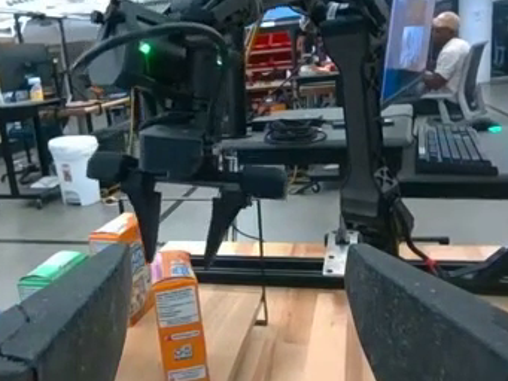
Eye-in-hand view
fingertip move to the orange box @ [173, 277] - Left by 3 centimeters, down by 18 centimeters and forward by 28 centimeters.
